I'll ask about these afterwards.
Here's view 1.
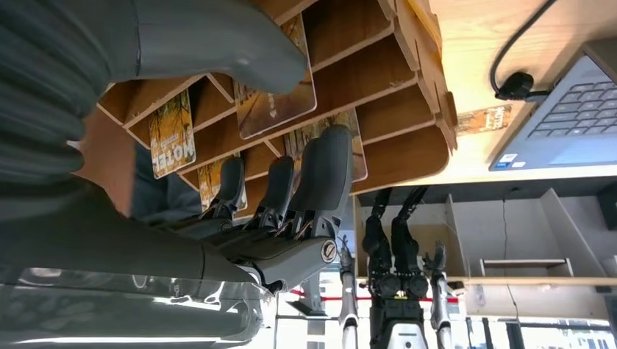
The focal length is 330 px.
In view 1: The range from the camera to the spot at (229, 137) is 22.5 centimeters.
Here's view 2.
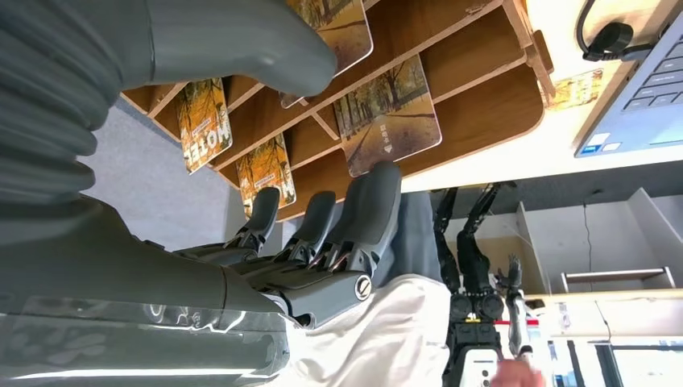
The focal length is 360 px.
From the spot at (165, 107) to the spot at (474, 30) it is 18.5 centimeters.
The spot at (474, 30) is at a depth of 15.7 centimeters.
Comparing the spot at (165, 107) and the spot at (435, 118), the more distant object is the spot at (165, 107).
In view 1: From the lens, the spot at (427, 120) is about 16.2 centimeters away.
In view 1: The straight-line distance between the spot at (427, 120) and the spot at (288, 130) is 7.6 centimeters.
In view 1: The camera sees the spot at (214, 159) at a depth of 23.1 centimeters.
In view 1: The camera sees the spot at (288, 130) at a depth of 19.2 centimeters.
